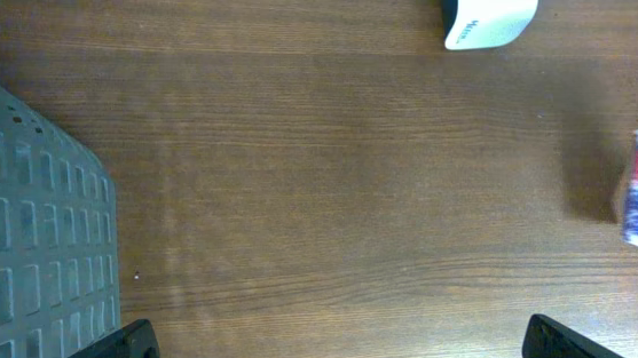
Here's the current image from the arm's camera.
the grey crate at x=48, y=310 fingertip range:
23 cm.
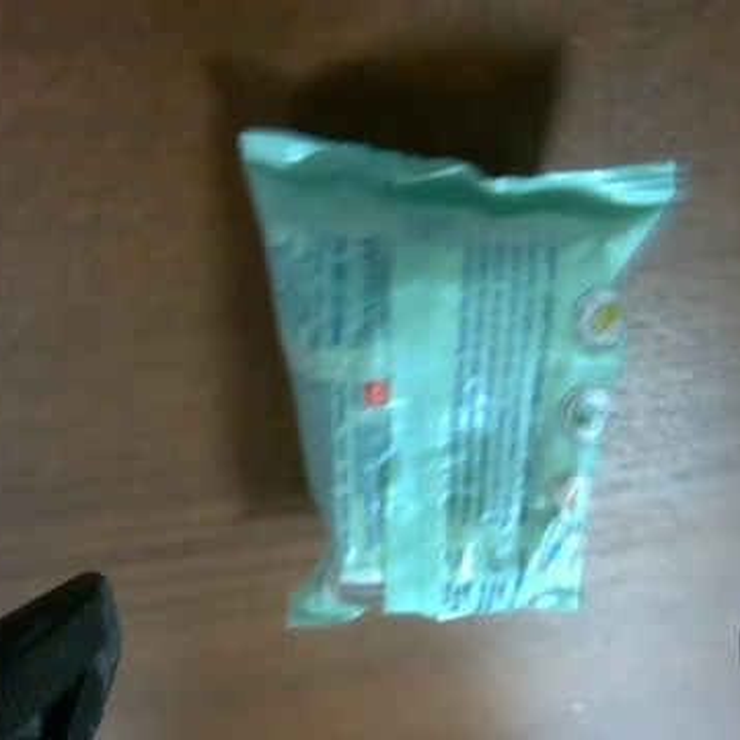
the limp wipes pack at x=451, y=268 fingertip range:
6 cm.
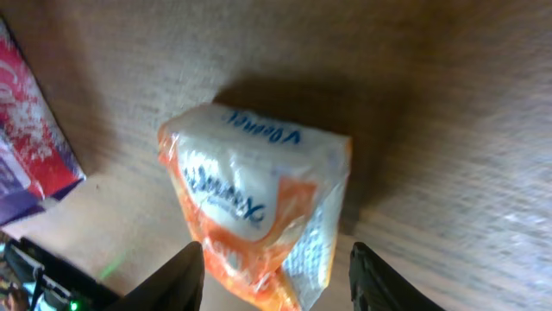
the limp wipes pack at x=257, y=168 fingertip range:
4 cm.
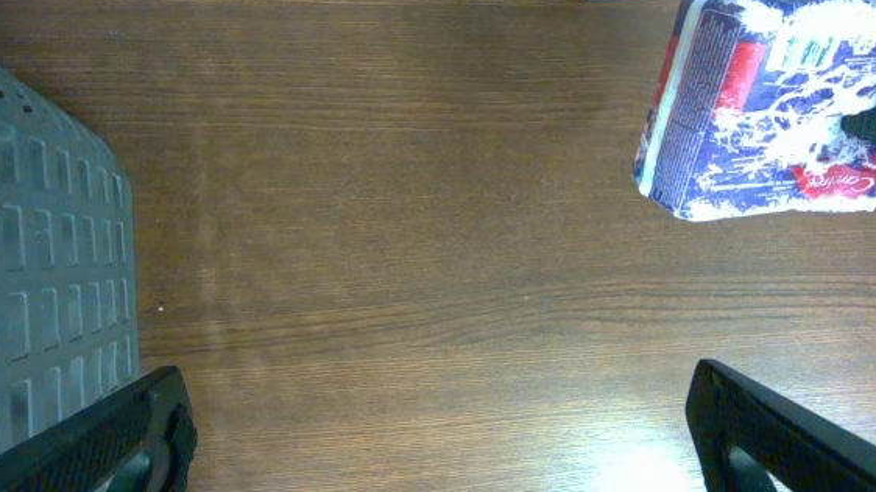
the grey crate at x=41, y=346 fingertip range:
23 cm.
